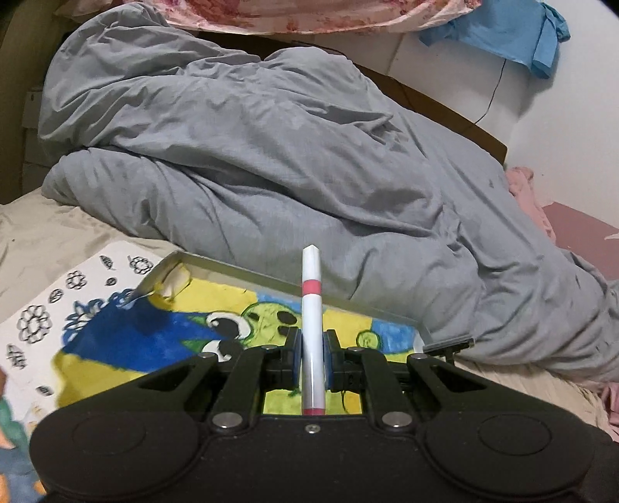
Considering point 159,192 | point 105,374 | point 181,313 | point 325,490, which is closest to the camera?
point 325,490

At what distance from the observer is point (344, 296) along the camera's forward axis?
374mm

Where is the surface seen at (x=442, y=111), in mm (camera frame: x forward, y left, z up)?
(1001, -540, 652)

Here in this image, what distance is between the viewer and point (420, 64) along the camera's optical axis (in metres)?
0.952

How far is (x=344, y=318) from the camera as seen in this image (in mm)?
372

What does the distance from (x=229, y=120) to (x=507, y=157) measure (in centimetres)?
133.2

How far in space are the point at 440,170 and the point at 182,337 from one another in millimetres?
565

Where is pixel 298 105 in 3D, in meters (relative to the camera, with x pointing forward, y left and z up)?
(0.438, 0.026, 0.275)

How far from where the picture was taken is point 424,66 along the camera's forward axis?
0.955 meters

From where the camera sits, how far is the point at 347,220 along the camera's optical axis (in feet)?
1.310

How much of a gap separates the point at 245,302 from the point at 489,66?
1.446 m

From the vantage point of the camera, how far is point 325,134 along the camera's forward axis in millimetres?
397

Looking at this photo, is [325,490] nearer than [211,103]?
Yes

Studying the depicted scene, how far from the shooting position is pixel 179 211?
0.359 m

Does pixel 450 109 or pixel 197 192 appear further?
pixel 450 109

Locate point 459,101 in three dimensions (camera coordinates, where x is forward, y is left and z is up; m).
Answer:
(1.006, -0.638, 0.725)

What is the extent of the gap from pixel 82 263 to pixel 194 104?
0.281 m

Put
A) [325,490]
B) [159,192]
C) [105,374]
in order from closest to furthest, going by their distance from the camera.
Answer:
[325,490] → [105,374] → [159,192]

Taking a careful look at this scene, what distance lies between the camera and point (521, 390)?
355 millimetres

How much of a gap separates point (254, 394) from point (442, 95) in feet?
4.394

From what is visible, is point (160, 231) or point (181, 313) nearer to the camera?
point (181, 313)

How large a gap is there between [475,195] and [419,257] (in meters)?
0.260

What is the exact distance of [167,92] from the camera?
1.197 ft
